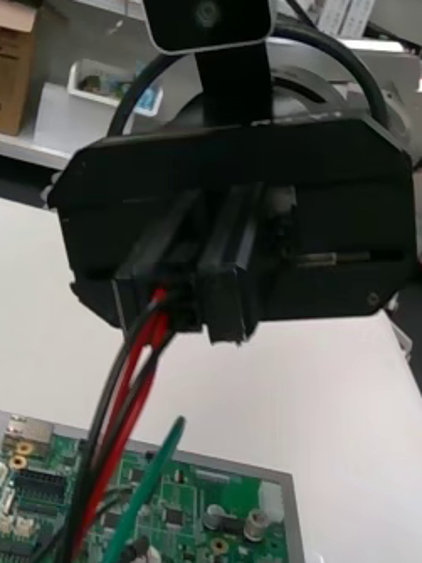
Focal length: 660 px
distance from camera to the point at x=180, y=355 (metres)? Number only.
0.8
distance from camera to the point at x=140, y=224 (metres)? Number only.
0.2
distance from camera to the point at x=74, y=59 (metres)? Number only.
2.6
distance from camera to the point at x=352, y=268 (metres)? Number only.
0.2
distance from camera to the point at x=2, y=116 (metres)? Number only.
2.5
distance from camera to the point at x=49, y=5 (metres)? Number only.
2.4
What's the range from the camera to the point at x=81, y=34 (metres)? Number only.
2.5
Distance, the point at x=2, y=116 to the point at x=352, y=268 (metres)? Number only.
2.5
